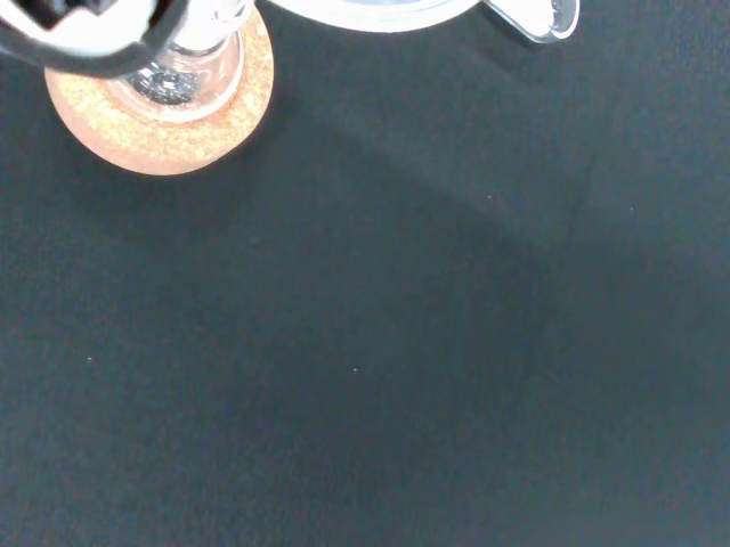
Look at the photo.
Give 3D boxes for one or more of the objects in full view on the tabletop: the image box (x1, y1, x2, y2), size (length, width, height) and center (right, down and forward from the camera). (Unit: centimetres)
- round cork coaster: [46, 9, 274, 175]; [7.7, 4.5, 3.0]; [-6.9, -6.0, 25.8] cm

